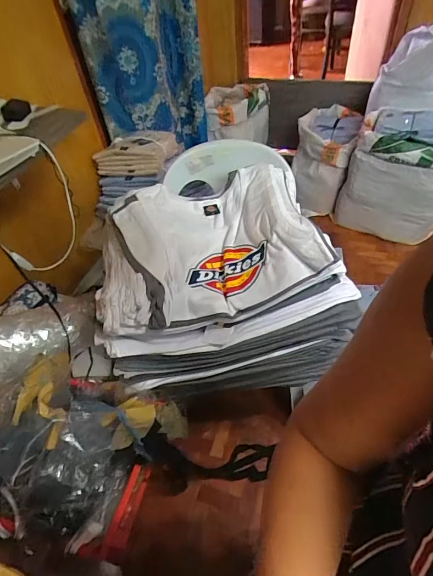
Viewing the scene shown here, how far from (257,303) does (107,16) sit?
1.048 metres

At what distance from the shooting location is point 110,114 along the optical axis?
1284 millimetres

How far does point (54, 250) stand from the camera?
3.528ft

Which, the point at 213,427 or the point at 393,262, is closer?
the point at 213,427

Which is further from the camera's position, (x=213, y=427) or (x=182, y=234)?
(x=213, y=427)

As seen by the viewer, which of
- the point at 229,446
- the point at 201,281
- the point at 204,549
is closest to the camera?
the point at 201,281

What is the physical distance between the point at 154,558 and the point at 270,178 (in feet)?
3.593

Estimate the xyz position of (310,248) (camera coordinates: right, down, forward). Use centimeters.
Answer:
(18.7, -7.9, 71.4)

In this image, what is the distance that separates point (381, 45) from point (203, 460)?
246.2cm

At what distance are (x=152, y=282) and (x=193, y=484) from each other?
0.742 metres

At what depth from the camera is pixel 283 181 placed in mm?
909

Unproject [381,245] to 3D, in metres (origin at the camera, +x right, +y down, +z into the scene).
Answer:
(0.785, -0.203, 1.708)

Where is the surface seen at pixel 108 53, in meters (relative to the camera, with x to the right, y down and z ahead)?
(-0.342, -0.745, 1.136)

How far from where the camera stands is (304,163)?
177.4cm

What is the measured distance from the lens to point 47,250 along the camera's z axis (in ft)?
3.481

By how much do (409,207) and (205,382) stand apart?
1.255 metres

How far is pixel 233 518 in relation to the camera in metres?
1.096

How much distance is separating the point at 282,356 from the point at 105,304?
41.2 cm

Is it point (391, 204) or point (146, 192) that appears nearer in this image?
point (146, 192)

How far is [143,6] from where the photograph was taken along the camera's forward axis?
1.198m

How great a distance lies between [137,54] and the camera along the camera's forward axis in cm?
125.8

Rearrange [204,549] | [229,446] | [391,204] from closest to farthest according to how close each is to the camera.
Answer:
[204,549] → [229,446] → [391,204]

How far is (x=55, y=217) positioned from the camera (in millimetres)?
1013
